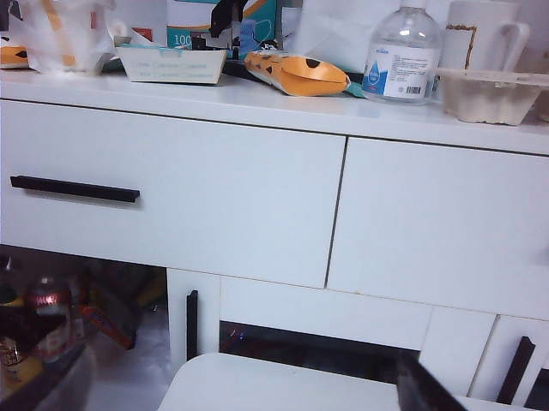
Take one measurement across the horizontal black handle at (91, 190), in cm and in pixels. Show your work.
Actual size ≈ 15.1 cm
Edge pixels: (11, 180), (137, 197)
Size in the image = sqrt((137 - 11)^2 + (197 - 180)^2) = 127 px
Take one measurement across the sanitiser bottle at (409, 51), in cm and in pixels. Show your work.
Actual size ≈ 8.1 cm
Edge pixels: (369, 44), (439, 57)
Size in the image = sqrt((439 - 369)^2 + (57 - 44)^2) = 71 px
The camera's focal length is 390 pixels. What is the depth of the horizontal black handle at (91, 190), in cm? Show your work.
Depth = focal length * actual size / size in the image = 390 * 15.1 / 127 = 46.4 cm
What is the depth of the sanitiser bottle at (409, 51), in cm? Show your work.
Depth = focal length * actual size / size in the image = 390 * 8.1 / 71 = 44.5 cm
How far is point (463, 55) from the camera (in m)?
0.484
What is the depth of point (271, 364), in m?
0.503
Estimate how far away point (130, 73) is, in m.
0.469
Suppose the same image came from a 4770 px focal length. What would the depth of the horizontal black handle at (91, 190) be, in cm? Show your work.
Depth = focal length * actual size / size in the image = 4770 * 15.1 / 127 = 567.1 cm
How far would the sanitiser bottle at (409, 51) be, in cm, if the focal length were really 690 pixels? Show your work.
Depth = focal length * actual size / size in the image = 690 * 8.1 / 71 = 78.7 cm
